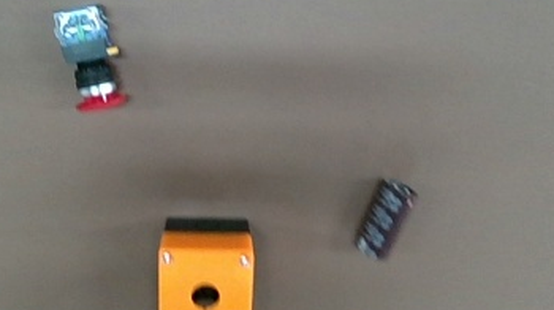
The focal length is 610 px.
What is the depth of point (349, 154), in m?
0.508
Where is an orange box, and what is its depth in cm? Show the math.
Location: (208, 253)
Opposite edges: (159, 280), (252, 280)
Span in the image = 252 − 159 = 93 px
True span ≈ 7.1 cm
Depth = focal length × true span ÷ span in the image = 610 × 7.1 ÷ 93 = 46.6 cm
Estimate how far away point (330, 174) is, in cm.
51.3
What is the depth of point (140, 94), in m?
0.489
